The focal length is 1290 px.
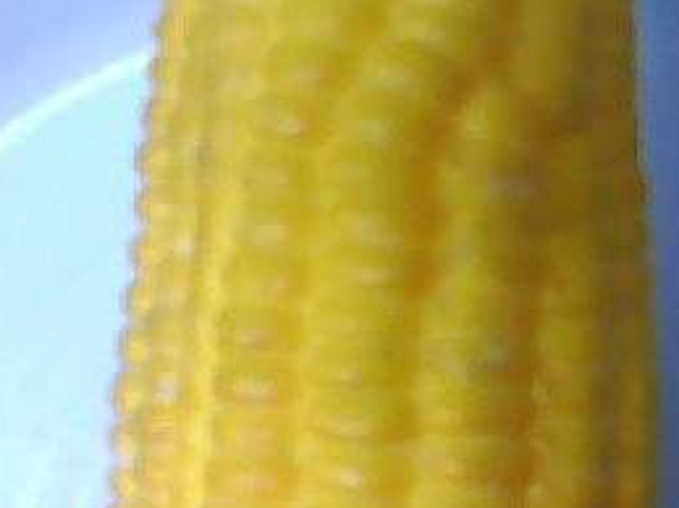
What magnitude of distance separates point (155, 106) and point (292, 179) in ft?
0.060

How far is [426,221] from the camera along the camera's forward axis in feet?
0.313

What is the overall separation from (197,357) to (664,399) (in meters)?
0.082

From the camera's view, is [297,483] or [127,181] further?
[127,181]

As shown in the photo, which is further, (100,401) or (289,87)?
(100,401)

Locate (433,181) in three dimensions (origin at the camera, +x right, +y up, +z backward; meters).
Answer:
(0.007, 0.005, -0.096)

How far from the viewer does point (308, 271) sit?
0.311ft

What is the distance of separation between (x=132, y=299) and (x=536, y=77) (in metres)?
0.037

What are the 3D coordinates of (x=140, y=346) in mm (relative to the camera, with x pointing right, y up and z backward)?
(-16, -7, -103)

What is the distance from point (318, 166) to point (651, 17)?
2.80 inches

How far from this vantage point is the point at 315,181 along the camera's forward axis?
0.315ft

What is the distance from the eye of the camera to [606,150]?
104mm

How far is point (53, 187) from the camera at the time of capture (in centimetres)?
17.3

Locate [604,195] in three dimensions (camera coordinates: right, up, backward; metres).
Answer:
(0.021, 0.005, -0.103)

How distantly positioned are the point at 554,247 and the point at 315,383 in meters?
0.021

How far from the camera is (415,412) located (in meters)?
0.092

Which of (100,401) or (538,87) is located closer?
(538,87)

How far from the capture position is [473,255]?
9.6cm

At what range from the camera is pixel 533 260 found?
0.319 ft

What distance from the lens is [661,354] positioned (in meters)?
0.160
